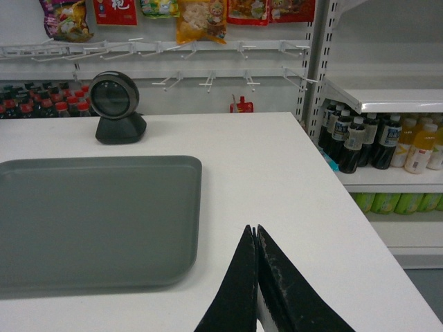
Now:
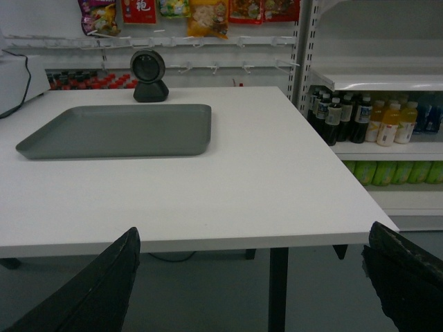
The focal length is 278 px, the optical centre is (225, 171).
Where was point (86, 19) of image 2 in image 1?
[49, 19]
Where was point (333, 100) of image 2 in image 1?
[356, 120]
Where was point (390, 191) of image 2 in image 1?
[417, 221]
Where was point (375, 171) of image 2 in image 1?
[399, 199]
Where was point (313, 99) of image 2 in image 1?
[327, 115]
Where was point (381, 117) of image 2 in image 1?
[411, 139]
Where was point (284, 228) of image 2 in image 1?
out of view
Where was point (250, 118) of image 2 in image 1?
[260, 179]
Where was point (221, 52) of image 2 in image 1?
[217, 60]
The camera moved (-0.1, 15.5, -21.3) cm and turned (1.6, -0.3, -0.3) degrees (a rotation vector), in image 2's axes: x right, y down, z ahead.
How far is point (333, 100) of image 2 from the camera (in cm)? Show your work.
Same point in image 1: (356, 120)
Lens distortion: small
Corrected for the turn = (356, 120) rotated by (-1.6, 0.3, 0.3) degrees = (357, 129)
Parallax in y = 129 - 100 = 29 px
Pixels from centre = 129 - 171 = -42 px
Depth = (focal length × move down - pixels from centre × move ahead) / parallax = (278 × 15.5 - (-42) × (-21.3)) / 29 = (4309 - 894.6) / 29 = 3414.4 / 29 = 117.7 cm
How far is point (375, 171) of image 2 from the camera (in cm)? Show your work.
Same point in image 1: (399, 199)
Lens distortion: small
Corrected for the turn = (399, 199) rotated by (-1.6, 0.3, 0.3) degrees = (401, 208)
Parallax in y = 208 - 171 = 37 px
Pixels from centre = 208 - 171 = 37 px
Depth = (focal length × move down - pixels from centre × move ahead) / parallax = (278 × 15.5 - 37 × (-21.3)) / 37 = (4309 - (-788.1)) / 37 = 5097.1 / 37 = 137.8 cm
